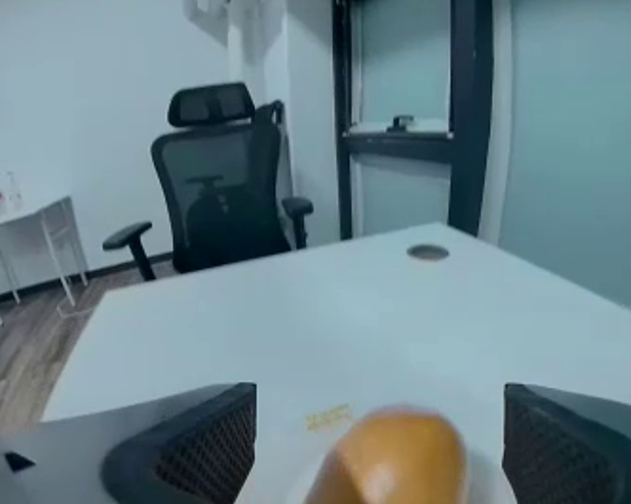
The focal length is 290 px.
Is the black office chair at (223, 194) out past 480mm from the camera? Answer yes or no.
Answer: Yes
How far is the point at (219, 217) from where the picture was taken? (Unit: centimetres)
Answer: The depth is 118cm.
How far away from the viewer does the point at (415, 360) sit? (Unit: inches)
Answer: Looks like 10in.
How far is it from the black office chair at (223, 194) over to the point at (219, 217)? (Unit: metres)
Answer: Approximately 0.09m.
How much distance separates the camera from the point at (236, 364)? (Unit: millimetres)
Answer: 270mm from the camera.
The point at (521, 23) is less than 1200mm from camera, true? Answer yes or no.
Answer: Yes
